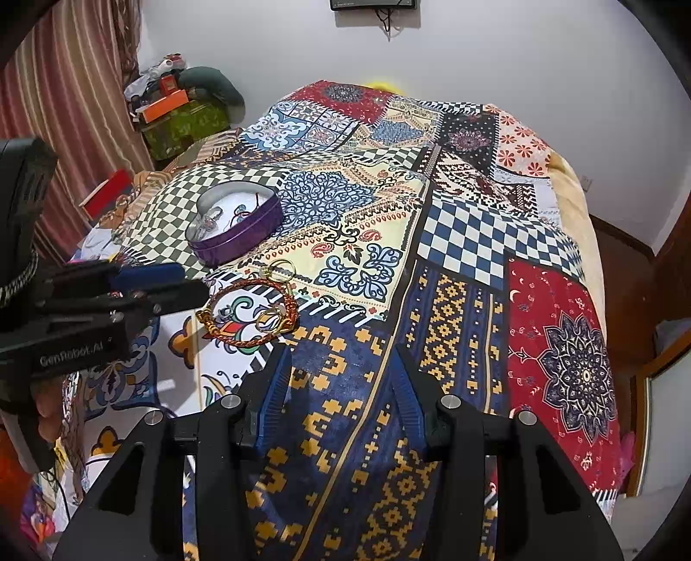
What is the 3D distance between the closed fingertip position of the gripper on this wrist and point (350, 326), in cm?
3.3

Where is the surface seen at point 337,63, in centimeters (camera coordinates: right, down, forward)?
(0.3, -115.3, 103.1)

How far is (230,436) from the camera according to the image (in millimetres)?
62

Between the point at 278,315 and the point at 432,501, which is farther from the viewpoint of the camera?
the point at 278,315

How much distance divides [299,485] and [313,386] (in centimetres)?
5.4

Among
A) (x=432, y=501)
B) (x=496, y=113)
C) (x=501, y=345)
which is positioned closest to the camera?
(x=432, y=501)

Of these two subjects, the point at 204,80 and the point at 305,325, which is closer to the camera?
the point at 305,325

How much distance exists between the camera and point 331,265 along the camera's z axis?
7.64 inches

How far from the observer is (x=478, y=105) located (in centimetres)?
49.6

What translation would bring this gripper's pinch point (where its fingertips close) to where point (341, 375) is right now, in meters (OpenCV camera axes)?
(0.002, 0.012, 0.009)

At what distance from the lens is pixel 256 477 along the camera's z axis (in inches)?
3.62

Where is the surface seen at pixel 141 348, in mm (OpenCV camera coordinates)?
(-135, 44, 145)

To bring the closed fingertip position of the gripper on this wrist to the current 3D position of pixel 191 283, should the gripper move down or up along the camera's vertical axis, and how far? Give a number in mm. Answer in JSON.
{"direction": "up", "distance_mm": 38}

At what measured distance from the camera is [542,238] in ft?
0.75

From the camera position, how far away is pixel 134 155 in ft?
4.09

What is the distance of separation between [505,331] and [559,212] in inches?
13.25

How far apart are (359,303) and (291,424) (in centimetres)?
8.8

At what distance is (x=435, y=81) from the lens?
3.117 feet

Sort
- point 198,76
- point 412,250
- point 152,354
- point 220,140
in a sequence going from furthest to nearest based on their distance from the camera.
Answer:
1. point 198,76
2. point 220,140
3. point 412,250
4. point 152,354

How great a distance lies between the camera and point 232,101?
131.8cm

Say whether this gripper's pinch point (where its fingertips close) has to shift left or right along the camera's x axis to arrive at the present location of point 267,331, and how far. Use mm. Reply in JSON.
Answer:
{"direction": "left", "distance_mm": 44}

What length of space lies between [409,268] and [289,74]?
1545mm

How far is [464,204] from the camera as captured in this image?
261 mm

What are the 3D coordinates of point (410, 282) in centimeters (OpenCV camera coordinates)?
(5.4, -0.3, 19.1)

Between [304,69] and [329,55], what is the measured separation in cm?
17.3

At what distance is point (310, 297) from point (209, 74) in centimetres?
167.2
